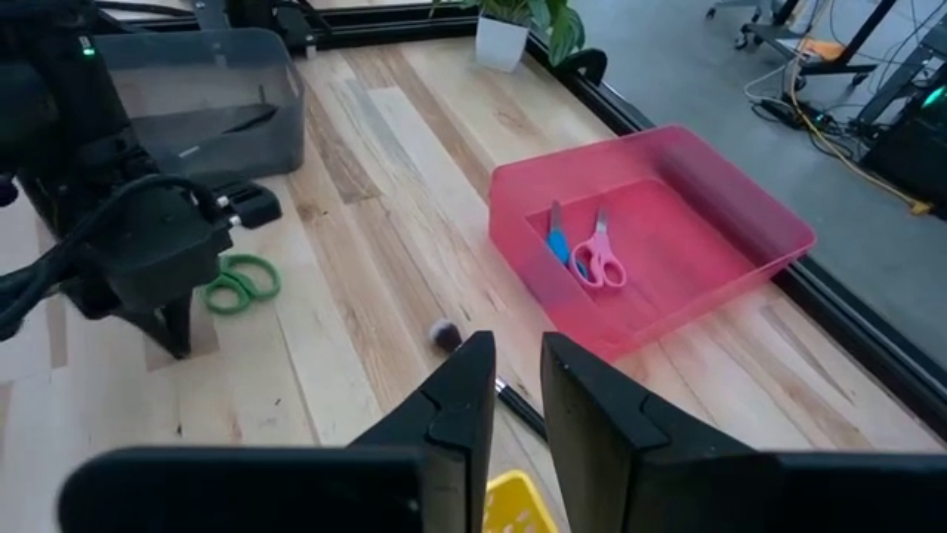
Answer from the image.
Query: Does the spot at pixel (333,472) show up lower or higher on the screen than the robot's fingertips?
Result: lower
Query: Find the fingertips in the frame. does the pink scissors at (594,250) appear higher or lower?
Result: higher
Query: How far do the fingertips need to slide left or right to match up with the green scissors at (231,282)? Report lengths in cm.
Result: left 20.2 centimetres
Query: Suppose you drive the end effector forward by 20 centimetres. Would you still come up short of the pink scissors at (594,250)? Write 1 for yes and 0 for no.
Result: 1
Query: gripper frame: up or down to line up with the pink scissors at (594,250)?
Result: down
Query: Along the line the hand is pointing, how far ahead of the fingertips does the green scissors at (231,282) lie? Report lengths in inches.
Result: ~10.0 inches
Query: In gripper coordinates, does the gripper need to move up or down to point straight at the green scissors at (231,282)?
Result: down
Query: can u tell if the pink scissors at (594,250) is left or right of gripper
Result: right
